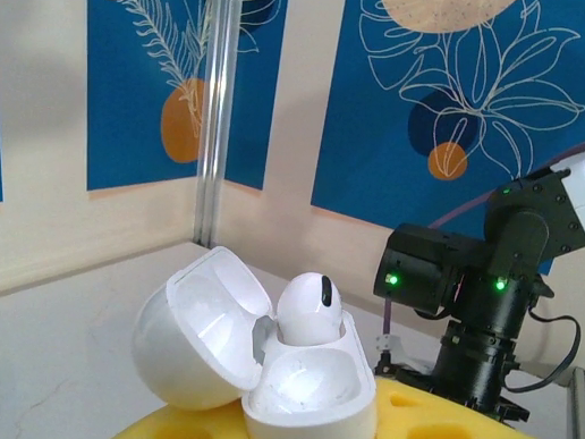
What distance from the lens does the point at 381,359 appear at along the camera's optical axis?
0.43 meters

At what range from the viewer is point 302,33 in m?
0.80

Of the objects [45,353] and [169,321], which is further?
[45,353]

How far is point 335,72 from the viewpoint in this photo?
30.88 inches

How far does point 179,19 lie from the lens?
79.5cm

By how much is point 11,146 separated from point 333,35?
0.52 metres

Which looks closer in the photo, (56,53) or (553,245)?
(553,245)

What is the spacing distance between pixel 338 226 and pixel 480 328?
48.9 centimetres

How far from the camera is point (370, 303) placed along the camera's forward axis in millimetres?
816

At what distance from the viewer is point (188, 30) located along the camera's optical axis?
2.686 feet

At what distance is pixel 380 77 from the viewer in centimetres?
74.4

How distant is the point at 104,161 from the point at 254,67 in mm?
331

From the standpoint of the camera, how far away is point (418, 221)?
748mm

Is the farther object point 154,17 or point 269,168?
point 269,168

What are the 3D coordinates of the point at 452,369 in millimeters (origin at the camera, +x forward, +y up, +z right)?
(356, -123, 132)

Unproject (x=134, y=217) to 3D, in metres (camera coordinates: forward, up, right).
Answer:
(0.820, 0.004, -0.286)

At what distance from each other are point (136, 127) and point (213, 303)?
0.76 m
